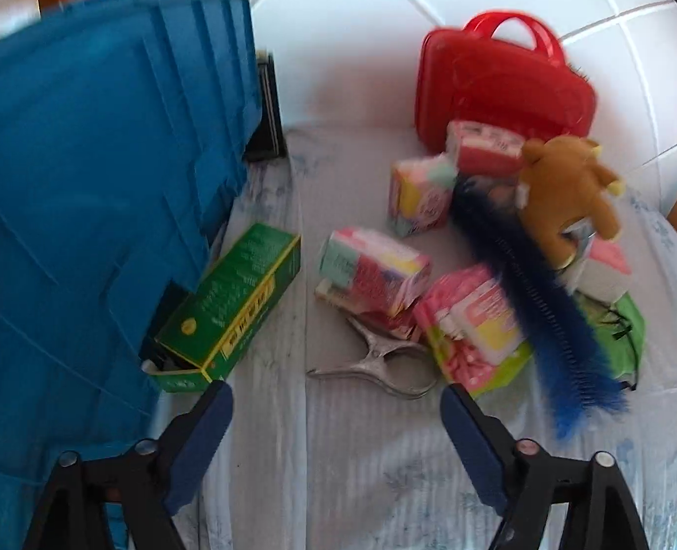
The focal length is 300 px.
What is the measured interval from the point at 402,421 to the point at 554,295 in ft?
0.609

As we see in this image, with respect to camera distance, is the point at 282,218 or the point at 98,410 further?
the point at 282,218

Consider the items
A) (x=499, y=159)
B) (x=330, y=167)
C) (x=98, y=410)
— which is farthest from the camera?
(x=330, y=167)

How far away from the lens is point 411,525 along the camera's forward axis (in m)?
0.169

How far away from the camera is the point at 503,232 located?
278 millimetres

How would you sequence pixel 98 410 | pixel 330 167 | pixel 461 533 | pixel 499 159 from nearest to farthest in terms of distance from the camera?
pixel 98 410 < pixel 461 533 < pixel 499 159 < pixel 330 167

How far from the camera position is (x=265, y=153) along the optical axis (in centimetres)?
47.7

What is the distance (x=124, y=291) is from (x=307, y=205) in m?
0.298

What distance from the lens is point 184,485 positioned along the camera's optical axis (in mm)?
60

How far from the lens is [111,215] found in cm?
12.2

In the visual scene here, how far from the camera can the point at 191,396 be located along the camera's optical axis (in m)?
0.230

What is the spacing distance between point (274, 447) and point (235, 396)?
56 millimetres

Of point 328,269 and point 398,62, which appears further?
point 398,62

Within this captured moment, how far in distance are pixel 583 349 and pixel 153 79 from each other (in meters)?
0.365

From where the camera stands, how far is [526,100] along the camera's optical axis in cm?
33.1

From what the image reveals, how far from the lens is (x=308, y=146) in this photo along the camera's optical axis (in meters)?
0.516

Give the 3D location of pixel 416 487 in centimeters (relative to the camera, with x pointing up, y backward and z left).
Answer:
(-16.6, -19.0, -6.3)

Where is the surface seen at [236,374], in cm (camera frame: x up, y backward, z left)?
(-8.7, -24.9, 9.1)

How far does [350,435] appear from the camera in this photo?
220mm

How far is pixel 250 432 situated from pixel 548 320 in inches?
10.79

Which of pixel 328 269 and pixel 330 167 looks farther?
pixel 330 167

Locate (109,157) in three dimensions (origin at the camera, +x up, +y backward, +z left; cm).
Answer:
(6.3, -11.3, 11.5)

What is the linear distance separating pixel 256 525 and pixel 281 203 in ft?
1.237
